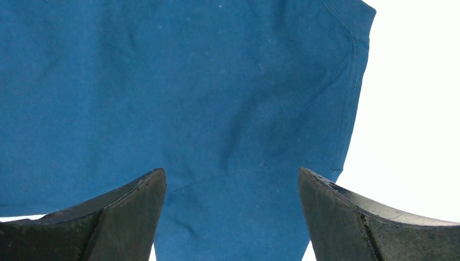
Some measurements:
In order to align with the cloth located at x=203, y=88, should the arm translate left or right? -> left
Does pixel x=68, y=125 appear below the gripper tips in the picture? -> no
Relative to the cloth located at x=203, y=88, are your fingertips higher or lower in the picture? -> lower
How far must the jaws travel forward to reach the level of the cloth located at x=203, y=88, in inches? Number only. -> 5
